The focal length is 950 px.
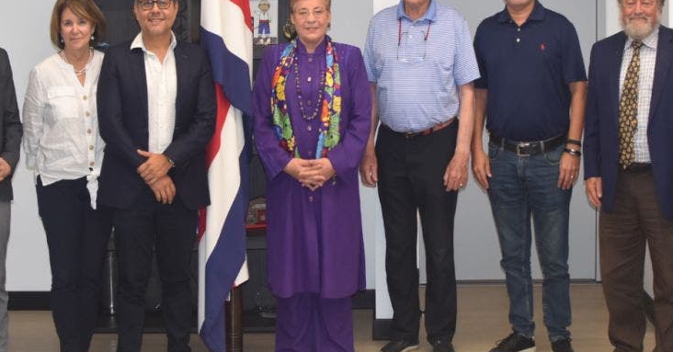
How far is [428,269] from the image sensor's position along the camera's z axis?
437cm

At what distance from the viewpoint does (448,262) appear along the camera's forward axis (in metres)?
4.30

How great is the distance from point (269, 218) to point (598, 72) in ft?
5.04

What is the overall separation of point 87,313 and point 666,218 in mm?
2464

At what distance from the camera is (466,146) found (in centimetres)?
421

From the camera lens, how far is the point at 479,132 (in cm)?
434

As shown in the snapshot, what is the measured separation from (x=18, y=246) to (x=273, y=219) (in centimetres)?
227

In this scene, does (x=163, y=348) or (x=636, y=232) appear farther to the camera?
(x=163, y=348)

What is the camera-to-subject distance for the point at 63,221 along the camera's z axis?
3.97m

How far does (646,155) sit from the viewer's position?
382 cm

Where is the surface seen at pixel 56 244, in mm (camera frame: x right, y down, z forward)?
(-1175, 289, 3985)

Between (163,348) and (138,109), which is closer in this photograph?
(138,109)

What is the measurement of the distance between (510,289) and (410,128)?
901mm

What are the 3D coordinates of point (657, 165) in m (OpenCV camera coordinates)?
(1.28, -0.04, 3.77)

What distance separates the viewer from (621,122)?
3860mm

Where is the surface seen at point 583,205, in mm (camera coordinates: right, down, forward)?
(1555, 185, 5955)

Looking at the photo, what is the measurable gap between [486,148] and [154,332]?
2.50 metres

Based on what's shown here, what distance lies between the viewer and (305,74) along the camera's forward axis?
4.04 metres

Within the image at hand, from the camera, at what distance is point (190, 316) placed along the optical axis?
4.12 m

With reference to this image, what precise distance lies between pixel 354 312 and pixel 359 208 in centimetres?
148
